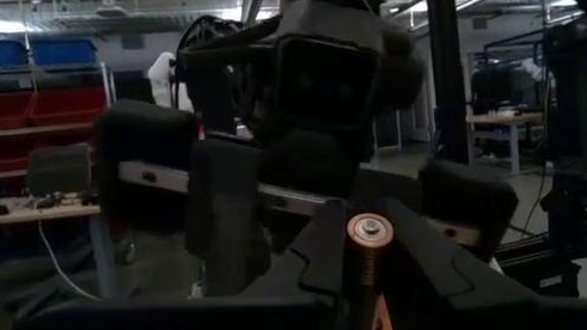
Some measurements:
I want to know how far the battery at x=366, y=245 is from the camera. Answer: 8.3 centimetres
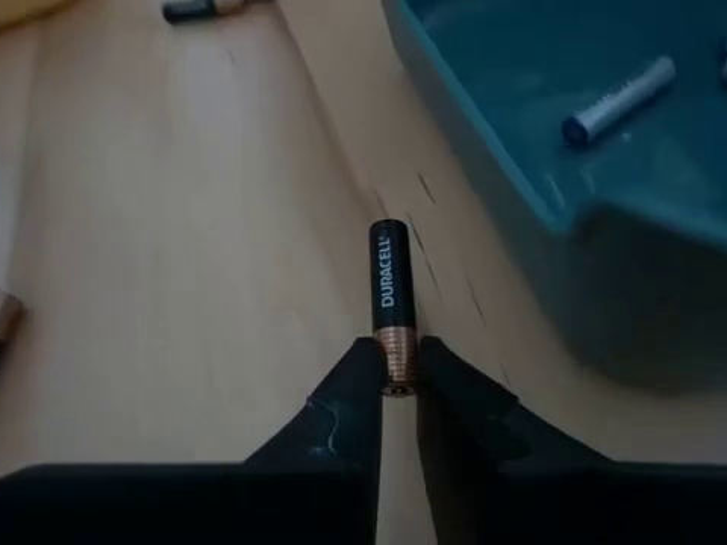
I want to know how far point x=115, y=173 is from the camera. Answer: 20.5 centimetres
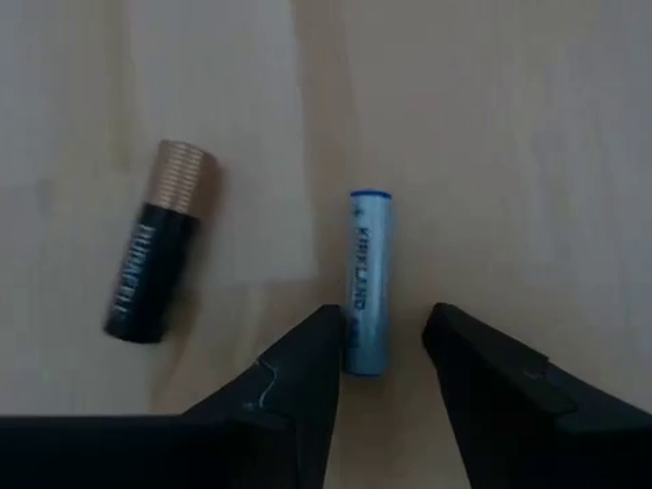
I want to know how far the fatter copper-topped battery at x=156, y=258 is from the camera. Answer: 9.9 centimetres
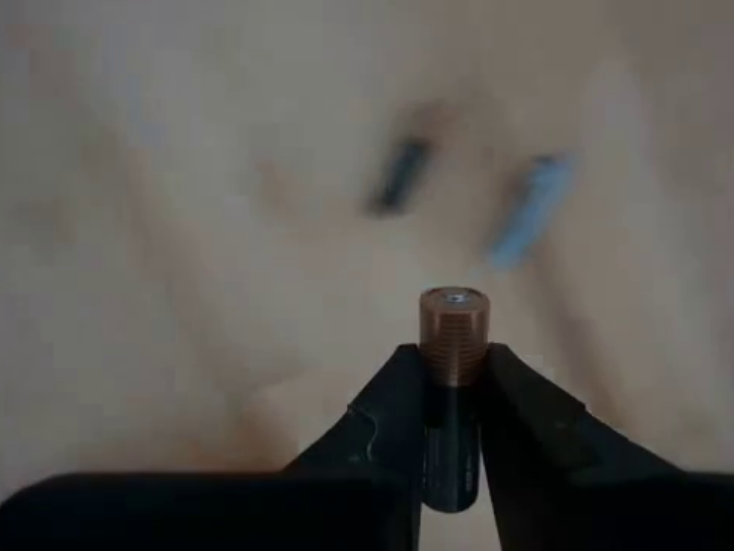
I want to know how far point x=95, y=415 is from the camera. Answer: 24.2 centimetres
